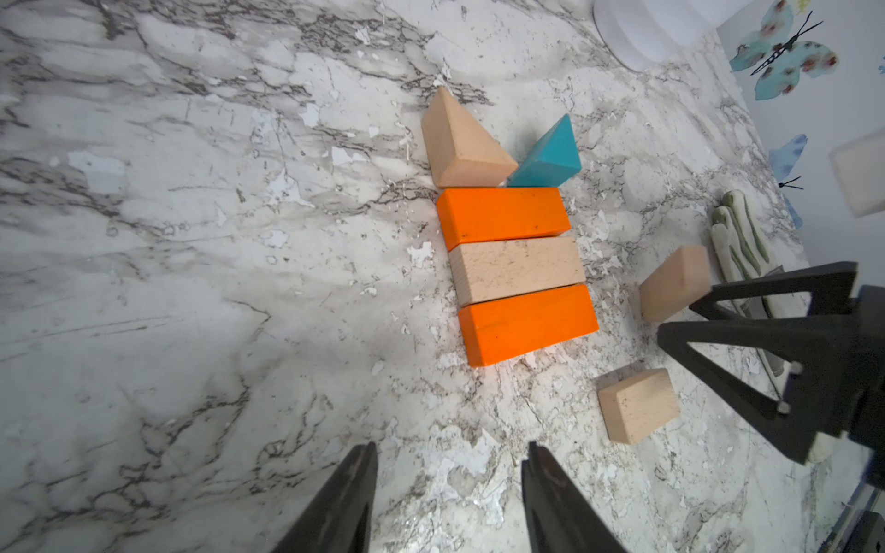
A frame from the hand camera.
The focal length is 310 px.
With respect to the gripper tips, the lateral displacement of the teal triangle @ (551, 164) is 0.064 m right.
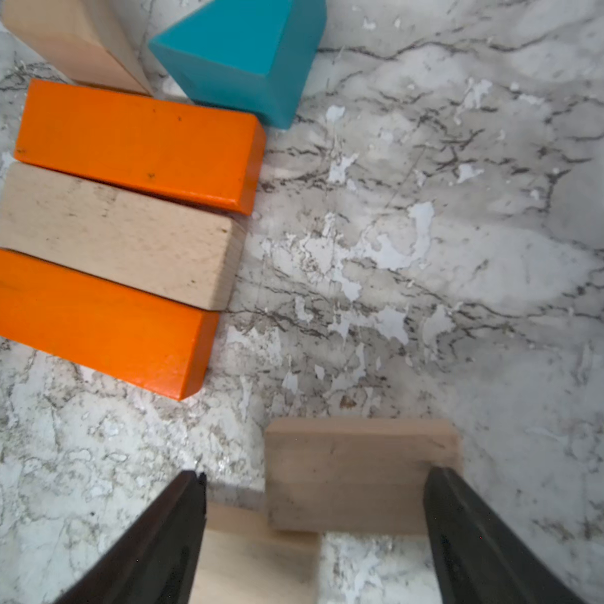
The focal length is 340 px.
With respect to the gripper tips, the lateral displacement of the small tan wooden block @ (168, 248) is 0.045 m left.
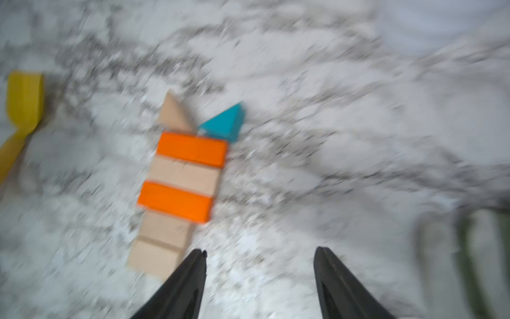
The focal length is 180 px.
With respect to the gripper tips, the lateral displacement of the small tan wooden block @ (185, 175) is 0.083 m left.
